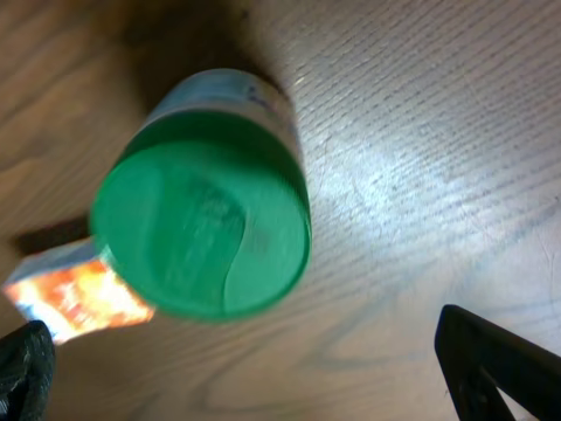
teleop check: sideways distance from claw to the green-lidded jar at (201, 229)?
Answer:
10 millimetres left
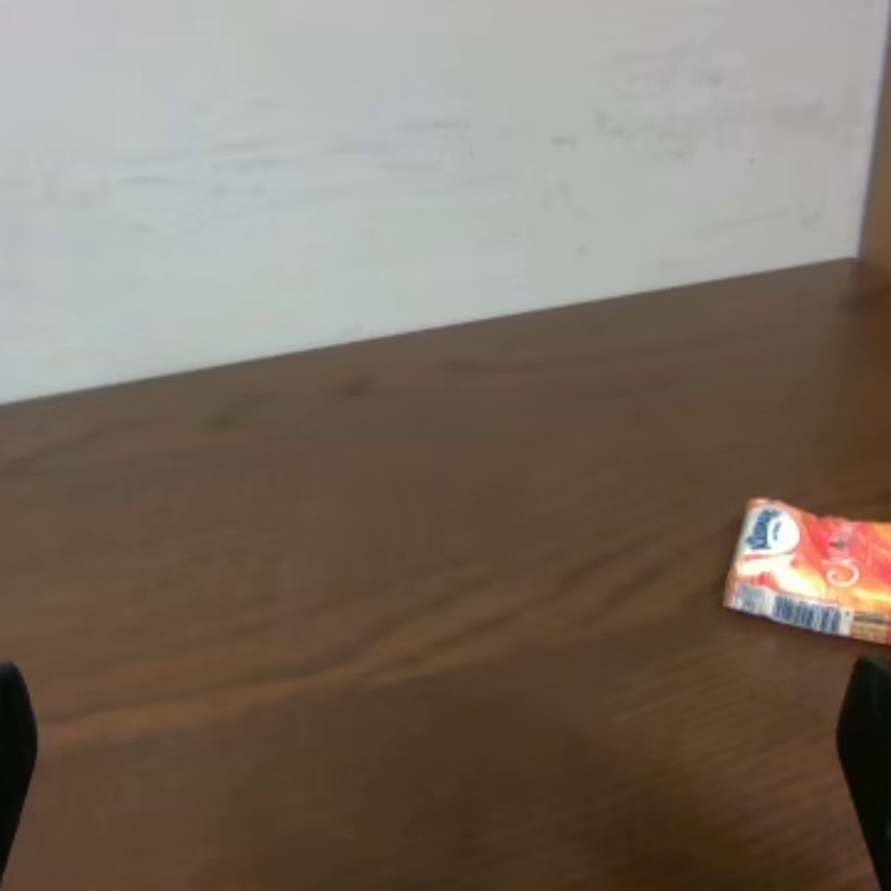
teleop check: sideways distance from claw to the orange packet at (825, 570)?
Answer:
166 millimetres right
